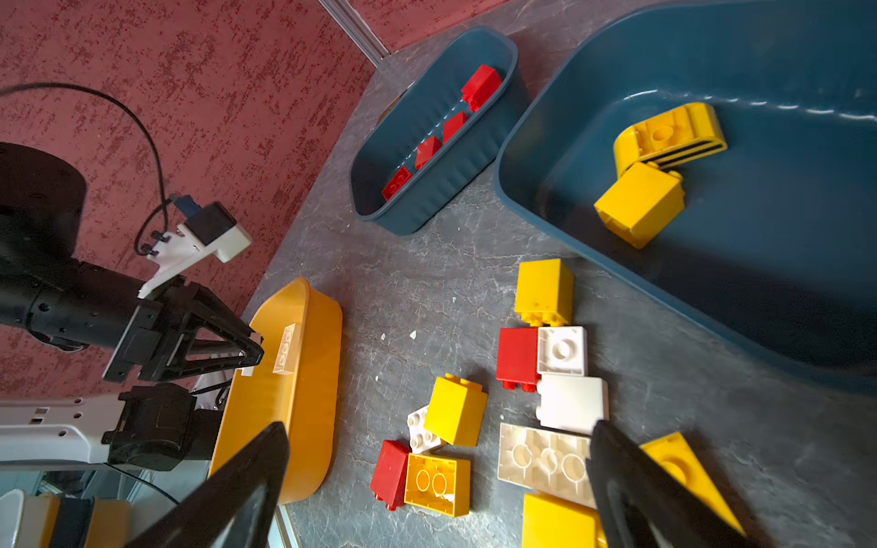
what is distance of the yellow brick at (543, 299) to the camera Answer: About 8.7 inches
Can I get the width of the yellow brick at (543, 299)? Answer: About 1.6 inches
